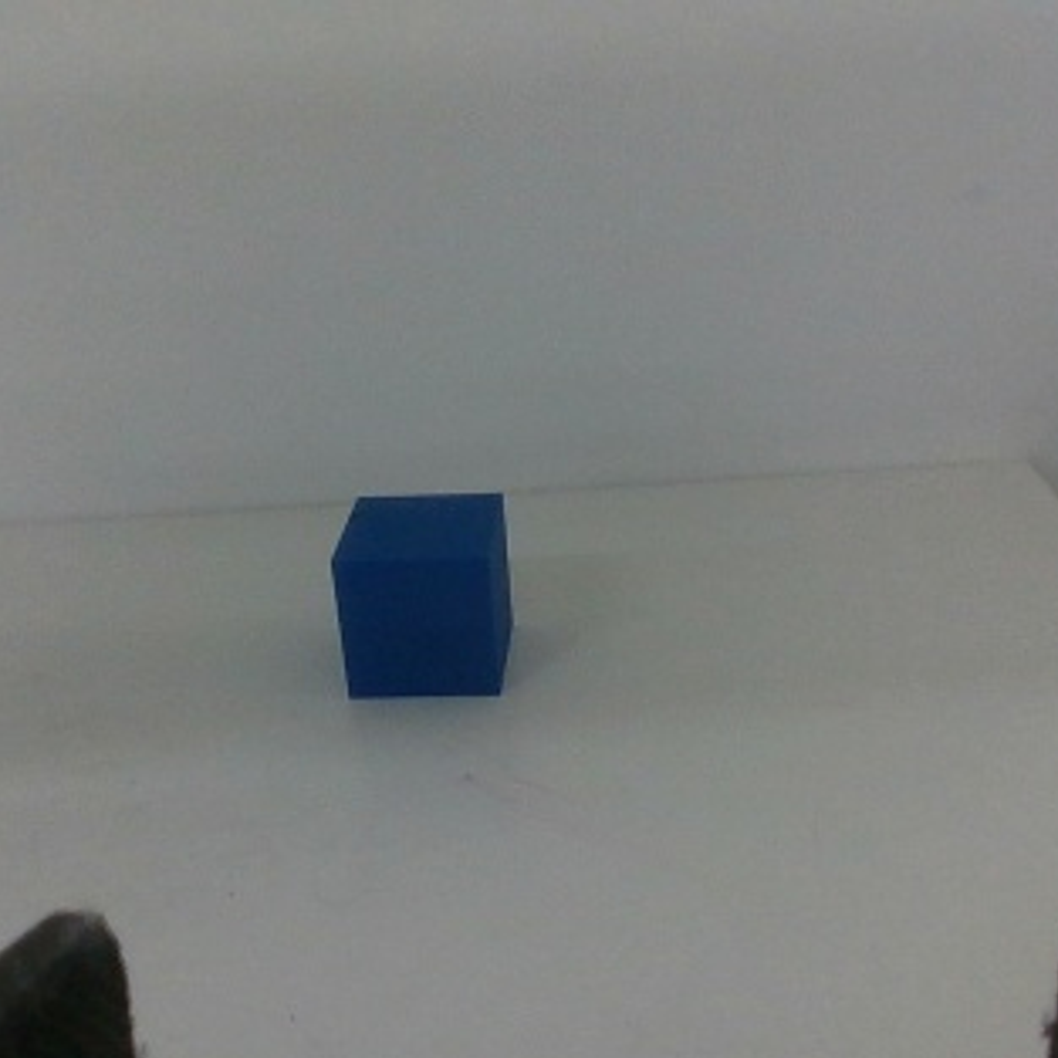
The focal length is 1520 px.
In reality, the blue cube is 5.5 cm wide.
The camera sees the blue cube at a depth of 47.5 cm.
